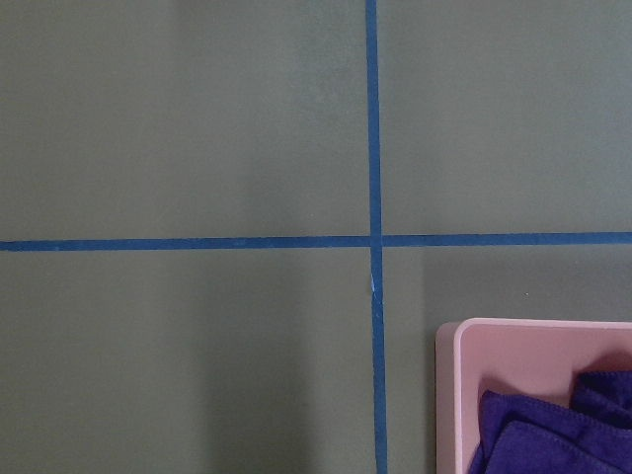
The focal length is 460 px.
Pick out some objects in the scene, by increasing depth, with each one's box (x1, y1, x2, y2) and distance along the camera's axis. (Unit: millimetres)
- dark purple cloth: [469, 371, 632, 474], 359 mm
- pink plastic bin: [436, 318, 632, 474], 379 mm

